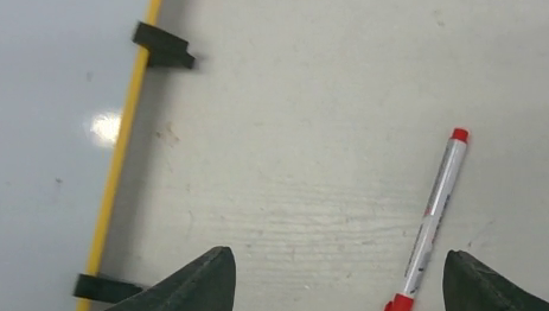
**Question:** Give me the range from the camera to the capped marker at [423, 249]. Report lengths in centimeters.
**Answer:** approximately 28.2 cm

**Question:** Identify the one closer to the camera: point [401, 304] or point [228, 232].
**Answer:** point [401, 304]

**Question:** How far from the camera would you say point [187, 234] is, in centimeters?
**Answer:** approximately 32.7 cm

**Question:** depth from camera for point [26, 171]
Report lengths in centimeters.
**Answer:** approximately 30.7 cm

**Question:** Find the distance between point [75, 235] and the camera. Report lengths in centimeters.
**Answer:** approximately 30.9 cm

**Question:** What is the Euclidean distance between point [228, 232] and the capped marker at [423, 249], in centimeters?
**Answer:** approximately 11.9 cm

